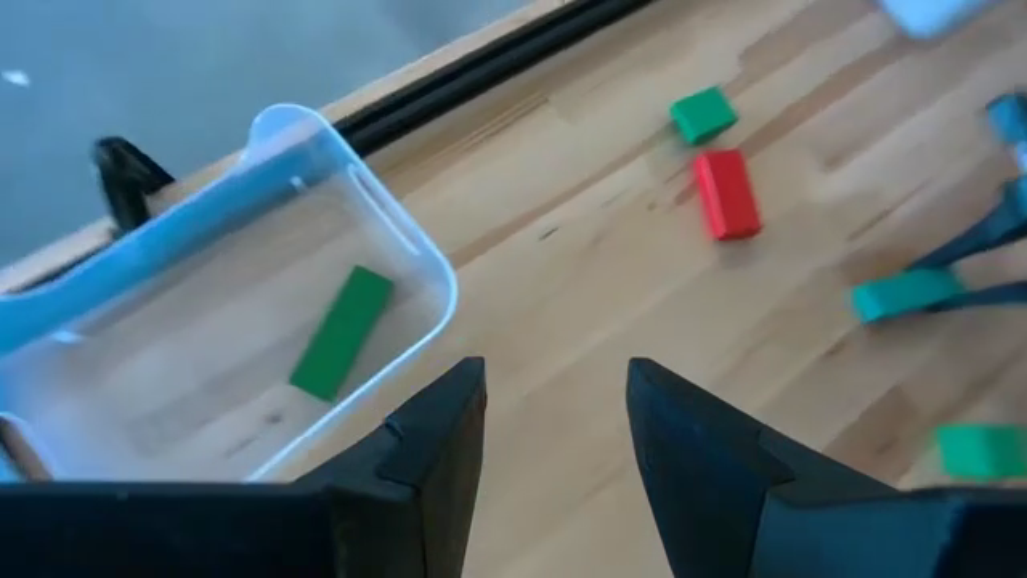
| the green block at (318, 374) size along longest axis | 75 millimetres |
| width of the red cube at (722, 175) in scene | 32 millimetres |
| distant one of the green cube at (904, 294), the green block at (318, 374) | the green cube |
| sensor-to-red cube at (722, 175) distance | 350 millimetres |
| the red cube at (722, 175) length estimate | 62 millimetres |
